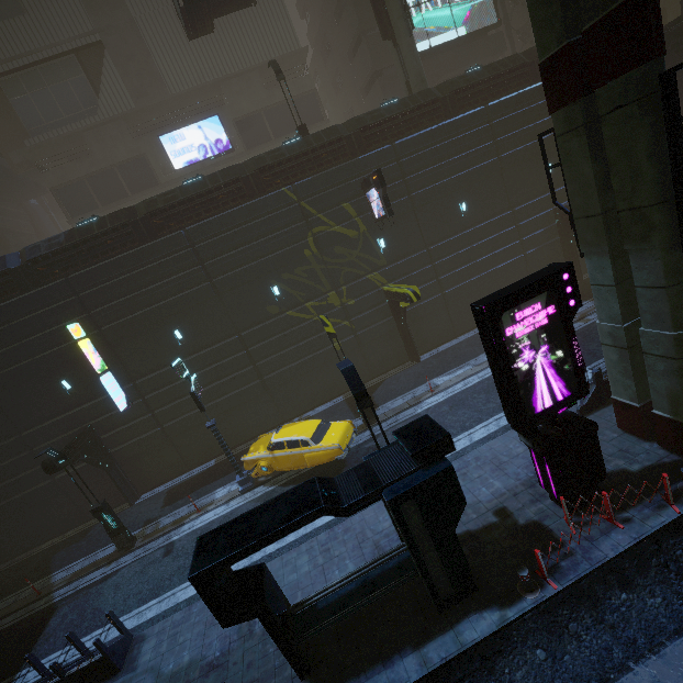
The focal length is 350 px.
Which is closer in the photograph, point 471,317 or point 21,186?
point 471,317

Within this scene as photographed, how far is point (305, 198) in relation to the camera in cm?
1890

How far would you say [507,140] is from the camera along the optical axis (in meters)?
20.6

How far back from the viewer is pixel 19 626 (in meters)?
13.5

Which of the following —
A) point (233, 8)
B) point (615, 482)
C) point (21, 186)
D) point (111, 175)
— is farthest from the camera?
point (21, 186)

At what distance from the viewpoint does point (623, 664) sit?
268 inches

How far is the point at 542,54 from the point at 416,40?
27.0m

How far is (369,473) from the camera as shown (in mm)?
7929

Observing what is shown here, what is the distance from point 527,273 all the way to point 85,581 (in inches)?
1109

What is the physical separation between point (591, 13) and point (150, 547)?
21306mm

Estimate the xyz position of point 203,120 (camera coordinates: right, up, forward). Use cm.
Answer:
(-1170, 1879, 2987)

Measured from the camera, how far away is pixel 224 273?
1870 cm

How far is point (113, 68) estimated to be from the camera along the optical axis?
28.1 metres

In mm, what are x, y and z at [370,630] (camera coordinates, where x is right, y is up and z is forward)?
(690, -6840, 8284)

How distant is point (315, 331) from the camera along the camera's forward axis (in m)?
20.2

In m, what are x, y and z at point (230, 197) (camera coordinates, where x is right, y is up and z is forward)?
(-5.82, 7.54, 18.37)

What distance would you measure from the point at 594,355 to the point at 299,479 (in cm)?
1353

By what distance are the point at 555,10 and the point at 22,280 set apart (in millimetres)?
22465

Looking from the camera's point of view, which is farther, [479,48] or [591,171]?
[479,48]

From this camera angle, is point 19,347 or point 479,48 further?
point 479,48

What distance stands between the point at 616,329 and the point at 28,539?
28.4m

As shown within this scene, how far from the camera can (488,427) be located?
43.5ft

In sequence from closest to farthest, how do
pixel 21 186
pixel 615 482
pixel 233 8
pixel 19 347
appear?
pixel 615 482 < pixel 19 347 < pixel 233 8 < pixel 21 186
